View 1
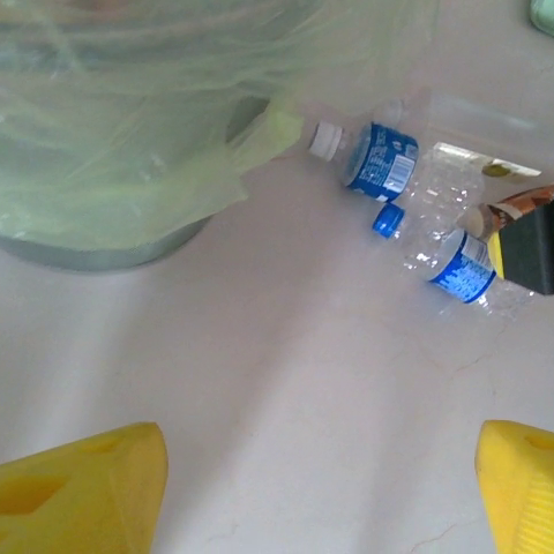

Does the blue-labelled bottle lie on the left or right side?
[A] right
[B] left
A

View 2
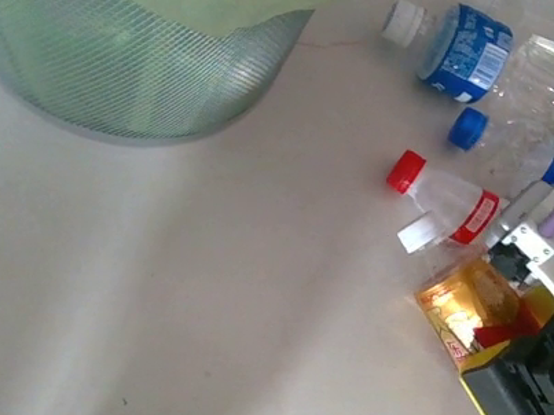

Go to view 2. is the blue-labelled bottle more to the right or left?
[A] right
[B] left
A

